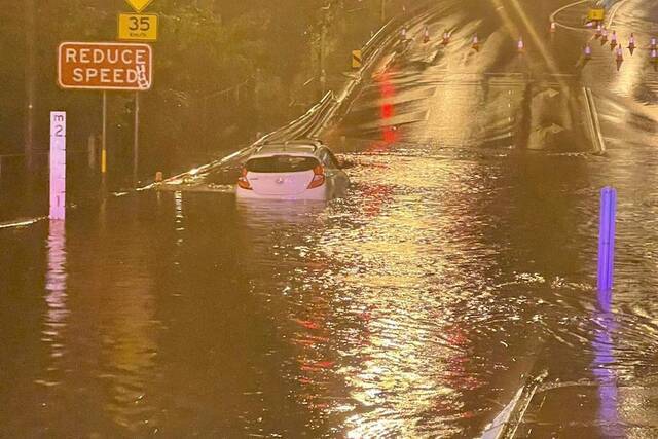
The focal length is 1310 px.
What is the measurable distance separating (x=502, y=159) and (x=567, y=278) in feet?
72.4

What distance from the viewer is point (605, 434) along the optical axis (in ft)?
26.4

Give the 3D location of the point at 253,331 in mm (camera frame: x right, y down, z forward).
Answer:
(-693, 1027, 11969)

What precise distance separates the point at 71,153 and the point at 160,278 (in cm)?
1900

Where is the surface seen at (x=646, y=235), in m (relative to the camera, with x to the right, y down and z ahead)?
(5.22, 0.27, 21.48)

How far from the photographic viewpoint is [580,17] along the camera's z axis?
76938 millimetres

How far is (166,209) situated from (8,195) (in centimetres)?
323

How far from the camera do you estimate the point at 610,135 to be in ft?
142

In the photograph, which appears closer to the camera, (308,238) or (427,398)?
(427,398)

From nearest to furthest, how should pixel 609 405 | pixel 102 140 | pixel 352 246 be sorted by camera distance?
pixel 609 405
pixel 352 246
pixel 102 140

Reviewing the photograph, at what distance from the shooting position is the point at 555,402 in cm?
900

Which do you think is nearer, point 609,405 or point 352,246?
point 609,405

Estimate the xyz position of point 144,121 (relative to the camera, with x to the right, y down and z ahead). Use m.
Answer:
(-6.20, -3.28, 43.88)

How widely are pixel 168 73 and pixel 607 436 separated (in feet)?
121

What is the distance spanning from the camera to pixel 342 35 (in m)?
74.4

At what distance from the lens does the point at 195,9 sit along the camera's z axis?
47656 millimetres

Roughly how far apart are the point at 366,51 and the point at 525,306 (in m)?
52.1

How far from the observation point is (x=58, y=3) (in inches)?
1345

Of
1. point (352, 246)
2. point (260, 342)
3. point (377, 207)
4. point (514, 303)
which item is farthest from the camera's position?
point (377, 207)

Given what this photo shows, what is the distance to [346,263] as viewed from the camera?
56.0ft

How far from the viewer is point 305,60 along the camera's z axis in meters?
68.9

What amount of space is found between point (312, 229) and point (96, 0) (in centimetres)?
2273

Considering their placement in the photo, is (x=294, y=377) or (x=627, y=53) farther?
(x=627, y=53)
